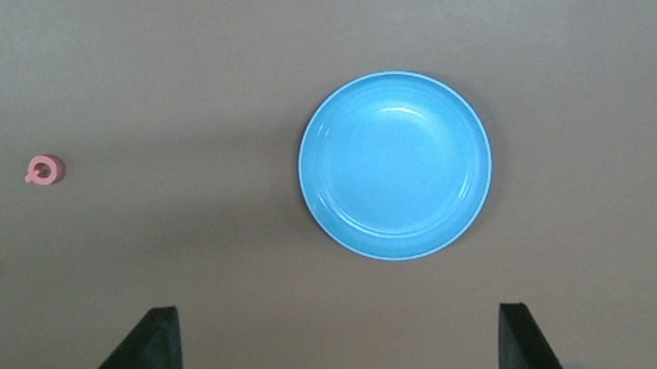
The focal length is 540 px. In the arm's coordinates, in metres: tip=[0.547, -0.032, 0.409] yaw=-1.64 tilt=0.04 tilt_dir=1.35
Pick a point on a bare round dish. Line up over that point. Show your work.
Bare round dish: pixel (396, 165)
Spot straight below the gripper: (379, 130)
Offset right in the picture ≈ 0.017 m
Offset up in the picture ≈ -0.038 m
Picture right, in the arm's axes = (cos(yaw), sin(yaw)) = (cos(-1.64), sin(-1.64)) = (-0.069, -0.998)
Picture up, in the arm's axes = (-sin(yaw), cos(yaw)) = (0.998, -0.069)
Move = offset right * picture right + offset up * picture up = 0.017 * (-0.069, -0.998) + (-0.038) * (0.998, -0.069) = (-0.039, -0.014) m
Target = tip + move = (0.547, -0.032) + (-0.039, -0.014) = (0.508, -0.046) m
Length of the move = sqrt((-0.039)^2 + (-0.014)^2) = 0.041 m
Lined up to begin with (within 0.02 m)? 0.041 >= 0.02, so no
